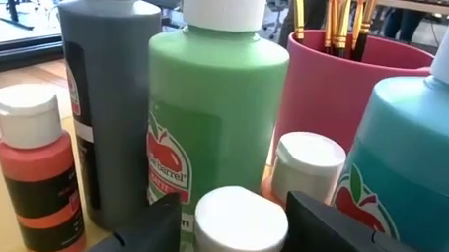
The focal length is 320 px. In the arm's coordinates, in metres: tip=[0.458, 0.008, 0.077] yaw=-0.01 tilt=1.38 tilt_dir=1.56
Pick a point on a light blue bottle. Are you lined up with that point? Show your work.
Light blue bottle: pixel (432, 186)
Where the gripper would land, going straight down: (241, 207)
Error right in the picture ≈ 0.039 m
Error up in the picture ≈ -0.026 m (as if seen from straight overhead; perspective puts the point's pixel above the landing spot)
Picture right, in the arm's axes = (cos(yaw), sin(yaw)) = (cos(-0.01), sin(-0.01)) = (1.000, -0.010)
Picture up, in the arm's axes = (-sin(yaw), cos(yaw)) = (0.010, 1.000)
Move = error right × picture right + error up × picture up = 0.039 × (1.000, -0.010) + (-0.026) × (0.010, 1.000) = (0.039, -0.026) m
New position = tip + move = (0.458, 0.008) + (0.039, -0.026) = (0.497, -0.018) m
Distance to move = √(0.039² + (-0.026)²) = 0.047 m
Lined up (within 0.02 m)? 0.047 ≥ 0.02, so no
